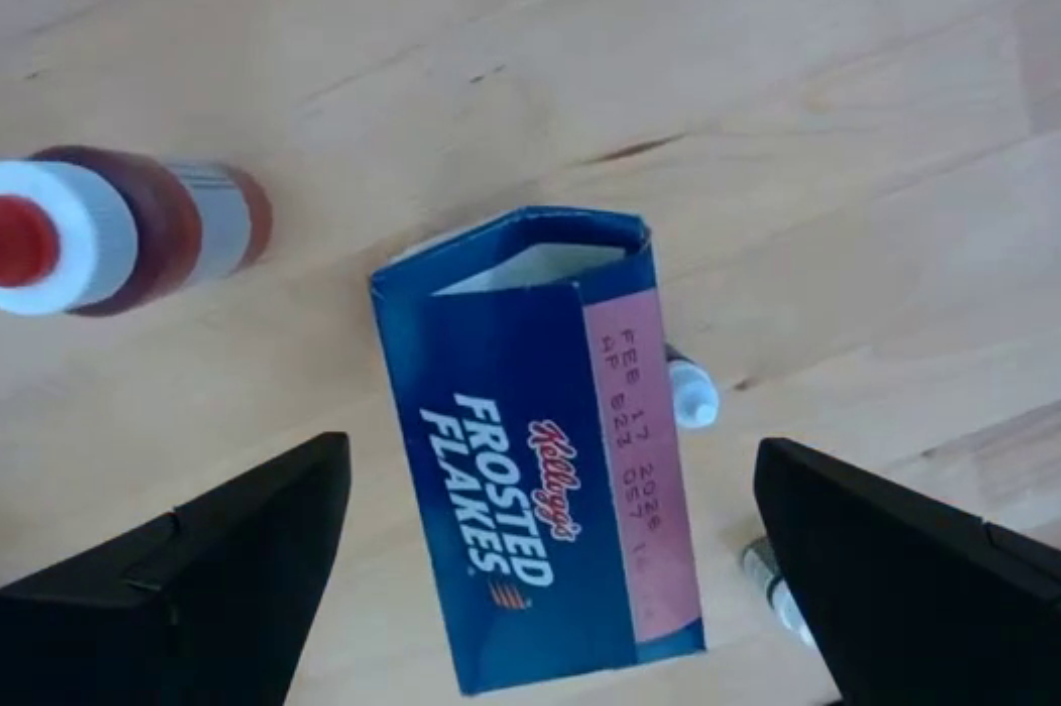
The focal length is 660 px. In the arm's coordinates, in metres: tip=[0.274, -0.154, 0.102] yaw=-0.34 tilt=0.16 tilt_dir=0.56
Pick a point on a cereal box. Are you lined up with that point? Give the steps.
Cereal box: at (533, 499)
Spot straight below the gripper: (550, 463)
Offset right in the picture ≈ -0.005 m
Offset up in the picture ≈ -0.001 m
Picture right, in the arm's axes = (cos(yaw), sin(yaw)) = (cos(-0.34), sin(-0.34)) = (0.943, -0.333)
Picture up, in the arm's axes = (-sin(yaw), cos(yaw)) = (0.333, 0.943)
Move = offset right × picture right + offset up × picture up = -0.005 × (0.943, -0.333) + (-0.001) × (0.333, 0.943) = (-0.005, 0.001) m
New position = tip + move = (0.274, -0.154) + (-0.005, 0.001) = (0.269, -0.153) m
Length of the move = √((-0.005)² + 0.001²) = 0.005 m
Lined up (within 0.02 m)? 0.005 < 0.02, so yes
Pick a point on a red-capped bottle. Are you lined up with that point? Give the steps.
Red-capped bottle: at (69, 230)
Spot straight below the gripper: (550, 463)
Offset right in the picture ≈ -0.082 m
Offset up in the picture ≈ 0.039 m
Picture right, in the arm's axes = (cos(yaw), sin(yaw)) = (cos(-0.34), sin(-0.34)) = (0.943, -0.333)
Picture up, in the arm's axes = (-sin(yaw), cos(yaw)) = (0.333, 0.943)
Move = offset right × picture right + offset up × picture up = -0.082 × (0.943, -0.333) + 0.039 × (0.333, 0.943) = (-0.064, 0.064) m
New position = tip + move = (0.274, -0.154) + (-0.064, 0.064) = (0.210, -0.090) m
Length of the move = √((-0.064)² + 0.064²) = 0.091 m
Lined up (within 0.02 m)? 0.091 ≥ 0.02, so no
